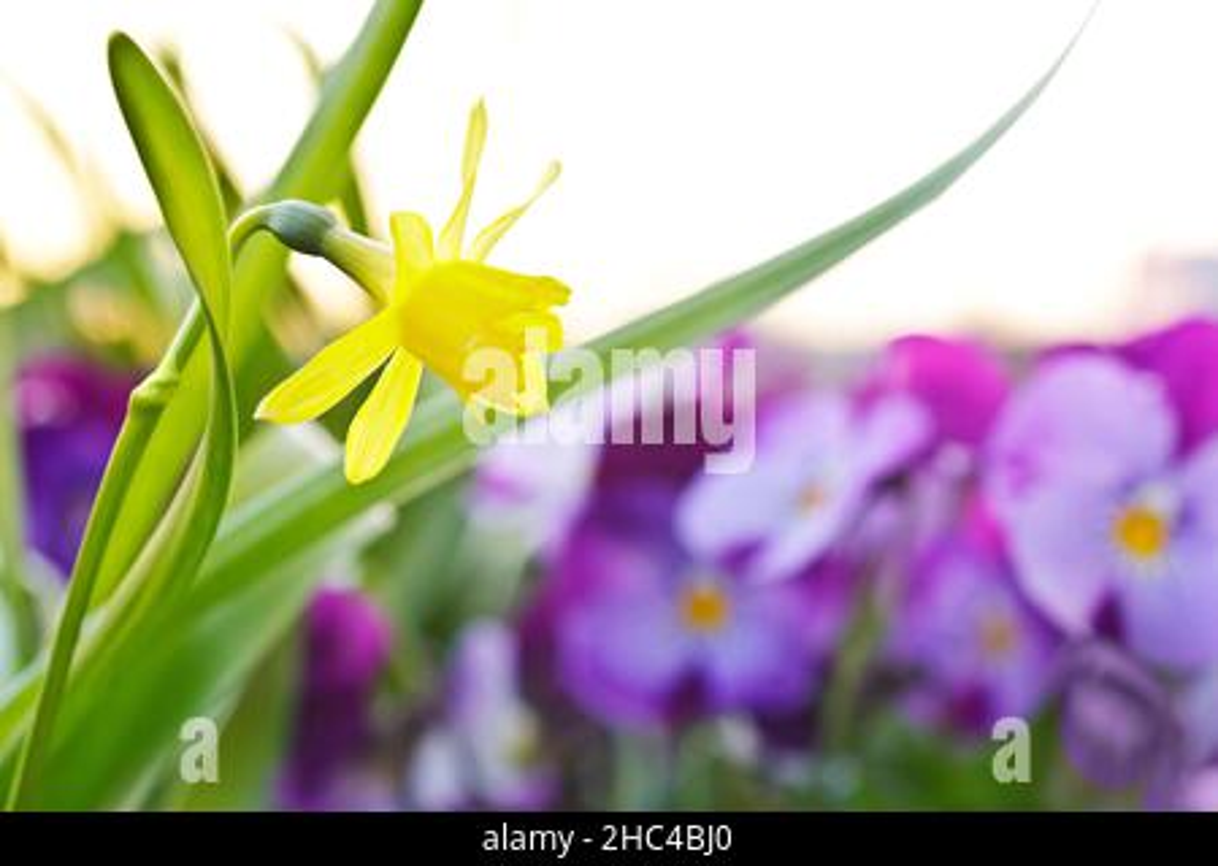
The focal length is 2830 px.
1. How wide is the blurred purple bloom at (678, 621) where the fingers would close on it?
A. 8 mm
B. 15 mm
C. 27 mm
D. 49 mm
D
2. Tell me how far into the scene the daffodil petal at (466, 185) sits, measured from the camera.
A. 198 mm
B. 359 mm
B
